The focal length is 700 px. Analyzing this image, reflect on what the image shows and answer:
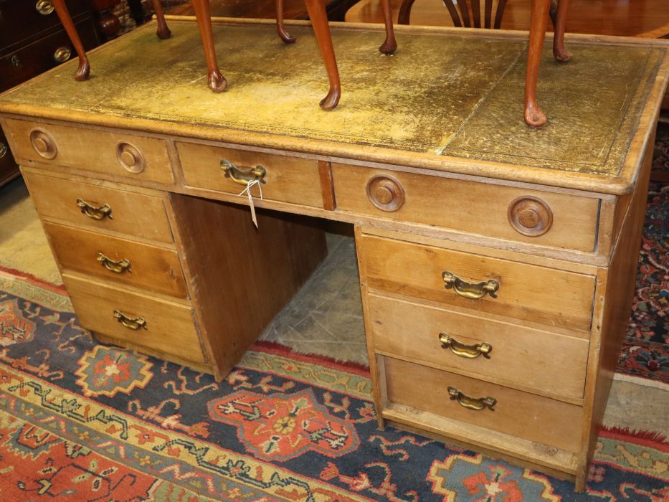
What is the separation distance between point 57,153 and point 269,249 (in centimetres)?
76

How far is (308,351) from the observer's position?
233 centimetres

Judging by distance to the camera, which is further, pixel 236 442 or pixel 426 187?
pixel 236 442

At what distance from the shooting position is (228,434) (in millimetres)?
2044

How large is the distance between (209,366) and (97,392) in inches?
14.8

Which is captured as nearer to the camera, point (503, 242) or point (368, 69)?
point (503, 242)

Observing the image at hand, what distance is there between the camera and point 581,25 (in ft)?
8.14

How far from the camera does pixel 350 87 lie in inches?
67.8

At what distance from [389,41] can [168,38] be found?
777 millimetres

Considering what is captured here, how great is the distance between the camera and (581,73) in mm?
1626

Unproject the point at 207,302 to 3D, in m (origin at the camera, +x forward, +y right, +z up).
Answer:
(2.09, -0.38, -0.16)

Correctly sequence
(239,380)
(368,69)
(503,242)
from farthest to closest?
(239,380) > (368,69) > (503,242)

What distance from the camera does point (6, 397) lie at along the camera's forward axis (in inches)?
89.0

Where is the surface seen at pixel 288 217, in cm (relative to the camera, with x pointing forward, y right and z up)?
(246, -16, 12)

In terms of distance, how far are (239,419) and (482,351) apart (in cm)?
82

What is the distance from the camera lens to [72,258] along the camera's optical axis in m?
2.19

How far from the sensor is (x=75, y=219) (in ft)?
6.81

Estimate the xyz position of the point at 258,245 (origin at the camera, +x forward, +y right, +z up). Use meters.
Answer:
(2.31, -0.25, 0.02)

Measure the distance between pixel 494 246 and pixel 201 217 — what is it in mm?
899

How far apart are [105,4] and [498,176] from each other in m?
3.24

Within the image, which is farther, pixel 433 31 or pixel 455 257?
pixel 433 31

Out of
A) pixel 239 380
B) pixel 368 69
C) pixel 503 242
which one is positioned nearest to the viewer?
pixel 503 242

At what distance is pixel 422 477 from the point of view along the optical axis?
1.85 m
